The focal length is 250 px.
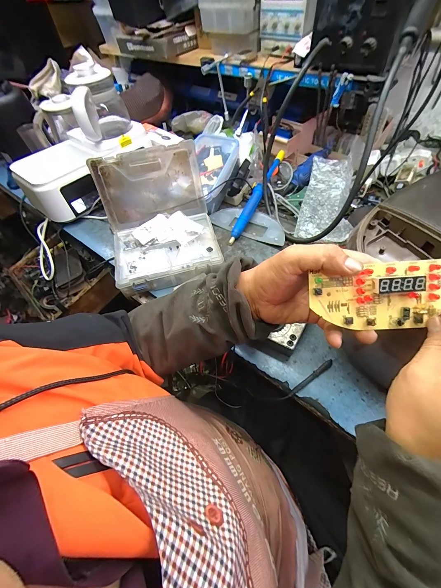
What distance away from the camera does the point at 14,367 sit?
21.2 centimetres

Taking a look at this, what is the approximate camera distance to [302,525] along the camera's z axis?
1.533 feet

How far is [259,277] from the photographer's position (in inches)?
10.50

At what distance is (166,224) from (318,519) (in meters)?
0.685

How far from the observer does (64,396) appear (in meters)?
0.220

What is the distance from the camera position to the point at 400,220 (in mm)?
302

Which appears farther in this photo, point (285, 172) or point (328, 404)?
point (285, 172)

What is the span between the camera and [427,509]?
0.174 meters

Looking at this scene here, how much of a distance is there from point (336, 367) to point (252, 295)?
0.848 feet

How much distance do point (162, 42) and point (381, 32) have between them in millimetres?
541

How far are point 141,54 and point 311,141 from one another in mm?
588

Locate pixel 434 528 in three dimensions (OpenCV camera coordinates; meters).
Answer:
(0.147, 0.161, 0.171)

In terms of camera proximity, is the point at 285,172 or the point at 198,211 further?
the point at 285,172

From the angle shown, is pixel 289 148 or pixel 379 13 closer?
pixel 379 13

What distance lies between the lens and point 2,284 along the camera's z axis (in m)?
1.522

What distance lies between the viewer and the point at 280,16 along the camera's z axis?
1.904ft

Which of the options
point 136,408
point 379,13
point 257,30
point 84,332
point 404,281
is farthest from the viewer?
point 257,30

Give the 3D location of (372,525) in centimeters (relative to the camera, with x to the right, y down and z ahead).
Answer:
(11.9, 18.2, 19.5)

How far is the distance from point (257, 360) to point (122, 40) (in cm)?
100.0

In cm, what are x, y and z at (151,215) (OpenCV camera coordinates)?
(-17.0, -19.3, 61.2)

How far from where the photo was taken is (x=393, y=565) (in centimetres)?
17.9

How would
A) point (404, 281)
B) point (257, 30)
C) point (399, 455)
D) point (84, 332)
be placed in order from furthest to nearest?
point (257, 30) > point (84, 332) > point (404, 281) > point (399, 455)

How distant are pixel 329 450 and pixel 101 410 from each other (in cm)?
43.8
